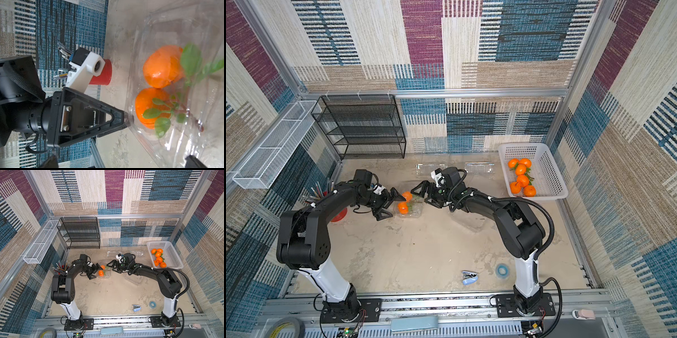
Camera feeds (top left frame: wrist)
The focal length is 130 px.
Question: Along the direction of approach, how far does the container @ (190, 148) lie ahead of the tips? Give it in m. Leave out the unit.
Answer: 0.077

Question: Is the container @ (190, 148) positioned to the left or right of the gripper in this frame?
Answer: right

